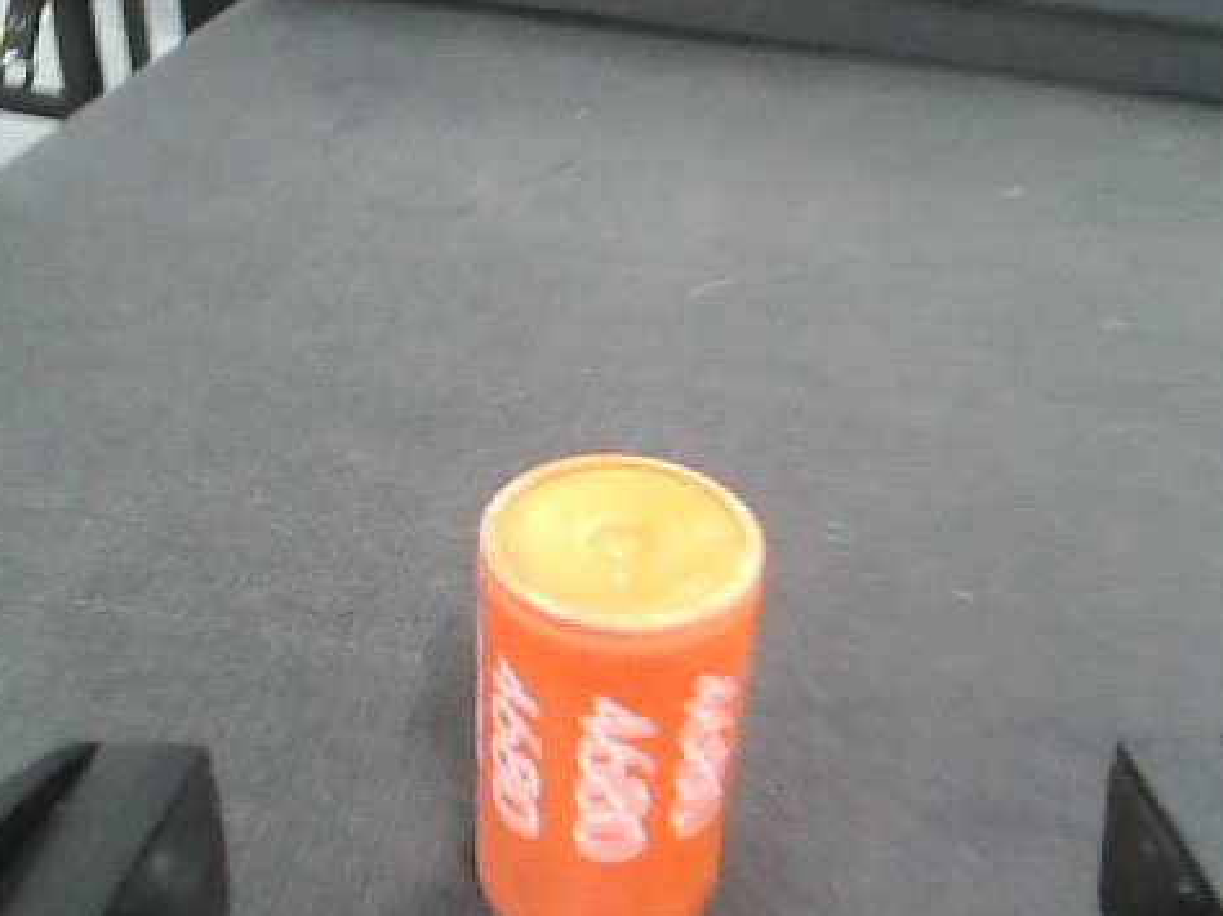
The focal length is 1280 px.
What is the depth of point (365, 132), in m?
0.527
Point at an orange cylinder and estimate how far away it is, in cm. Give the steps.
Location: (617, 561)
Endpoints: (478, 710), (741, 710)
Apparent size = 741 - 478 = 263 px
Actual size ≈ 4.3 cm
Distance = focal length × actual size / apparent size = 1280 × 4.3 / 263 = 20.9 cm
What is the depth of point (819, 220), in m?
0.512
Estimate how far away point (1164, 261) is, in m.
0.524
